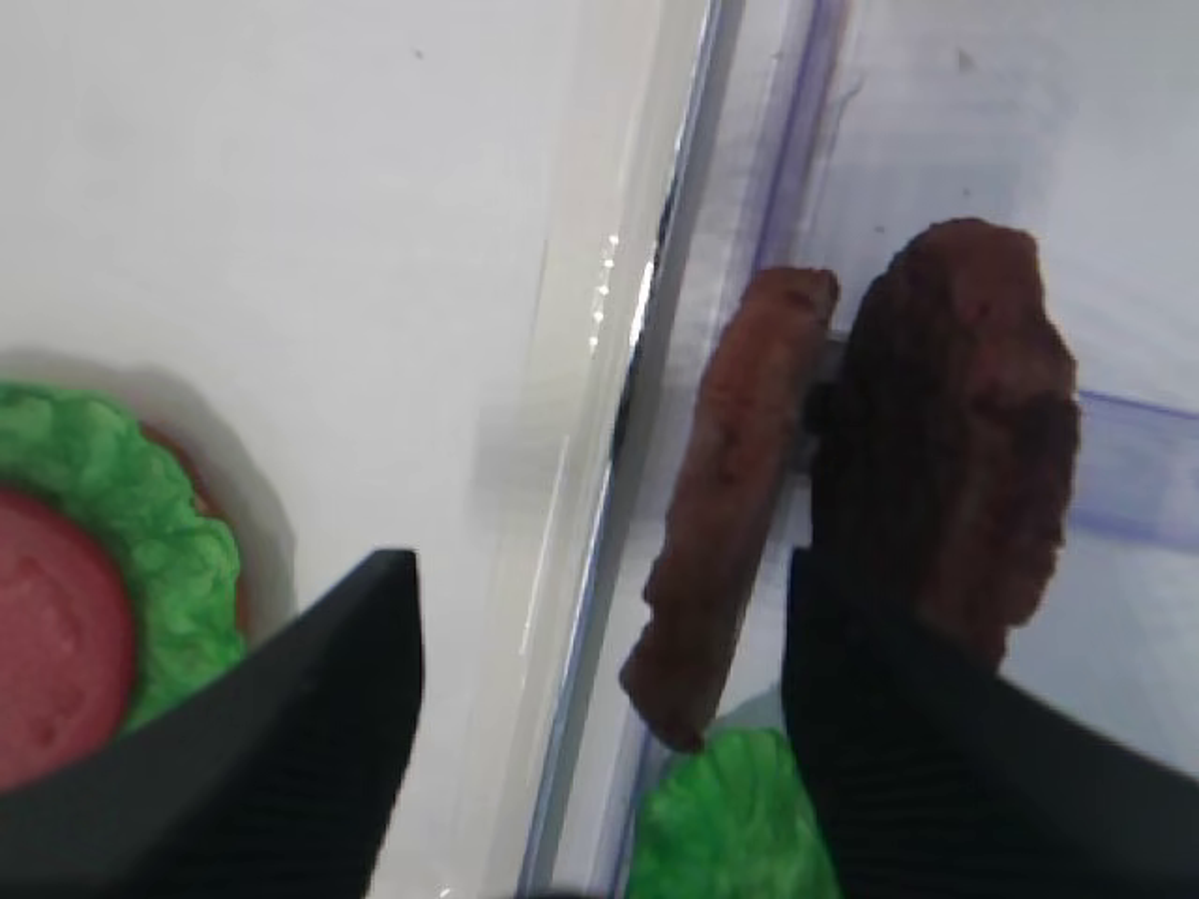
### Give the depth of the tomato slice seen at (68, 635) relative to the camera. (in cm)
Roughly 20.3 centimetres.

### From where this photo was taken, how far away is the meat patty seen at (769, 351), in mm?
I'd say 145 millimetres.

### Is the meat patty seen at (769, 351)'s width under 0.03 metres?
yes

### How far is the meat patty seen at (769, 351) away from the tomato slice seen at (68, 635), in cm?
16.6 centimetres

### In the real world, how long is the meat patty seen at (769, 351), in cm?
It comes to about 8.2 centimetres.

